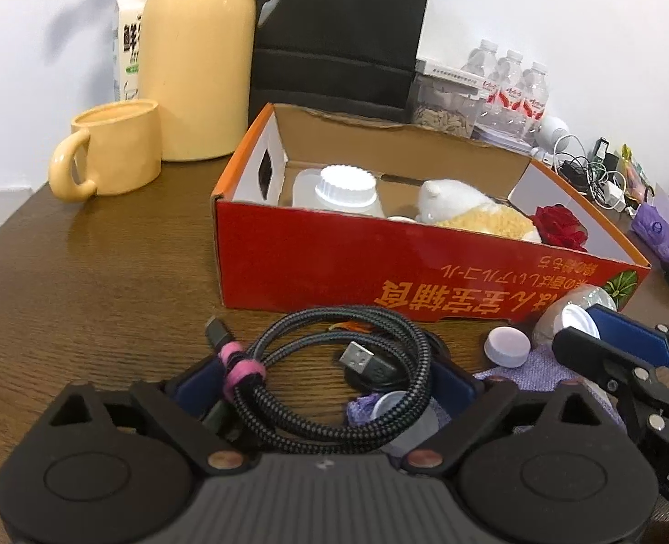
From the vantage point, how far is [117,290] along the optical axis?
0.615 ft

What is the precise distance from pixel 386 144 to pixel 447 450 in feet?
1.13

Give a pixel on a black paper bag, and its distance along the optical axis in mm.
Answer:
(337, 40), 406 mm

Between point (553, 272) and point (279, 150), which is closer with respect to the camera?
point (553, 272)

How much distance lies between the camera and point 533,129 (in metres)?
0.56

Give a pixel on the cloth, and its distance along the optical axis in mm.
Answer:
(542,373), 173 mm

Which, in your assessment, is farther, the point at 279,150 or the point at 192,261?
the point at 279,150

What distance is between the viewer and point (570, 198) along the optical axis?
29.8 centimetres

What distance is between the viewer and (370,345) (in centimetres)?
16.3

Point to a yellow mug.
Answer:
(114,154)

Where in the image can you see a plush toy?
[470, 206]

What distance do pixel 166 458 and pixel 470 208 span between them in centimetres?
24.5

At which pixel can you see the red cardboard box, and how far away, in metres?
[419,273], 0.177 metres

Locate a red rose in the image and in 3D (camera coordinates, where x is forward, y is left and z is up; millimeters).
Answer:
[558,225], at (229, -180, 37)

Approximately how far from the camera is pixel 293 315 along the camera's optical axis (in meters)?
0.17

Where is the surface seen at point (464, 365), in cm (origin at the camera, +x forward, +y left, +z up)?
(18.5, -7.6, -5.4)

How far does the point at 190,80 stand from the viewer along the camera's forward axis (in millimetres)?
294

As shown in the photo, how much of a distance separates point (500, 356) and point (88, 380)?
230mm

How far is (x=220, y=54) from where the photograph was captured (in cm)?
29.4

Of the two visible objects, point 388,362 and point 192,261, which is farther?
point 192,261

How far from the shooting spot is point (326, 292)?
0.599 ft

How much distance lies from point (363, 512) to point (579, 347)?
13.3 cm

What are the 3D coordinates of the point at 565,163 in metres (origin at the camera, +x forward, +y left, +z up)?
(0.612, -0.525, 0.248)
